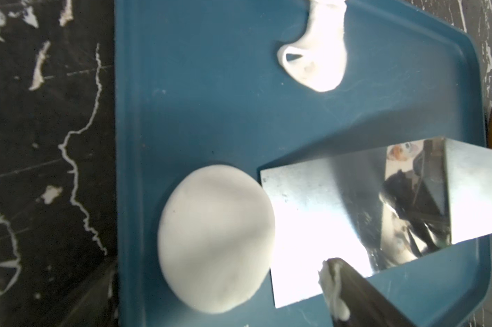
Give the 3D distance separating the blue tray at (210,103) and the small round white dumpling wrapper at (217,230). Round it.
Roughly 6 cm.
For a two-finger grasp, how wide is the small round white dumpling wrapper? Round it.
Roughly 6 cm.
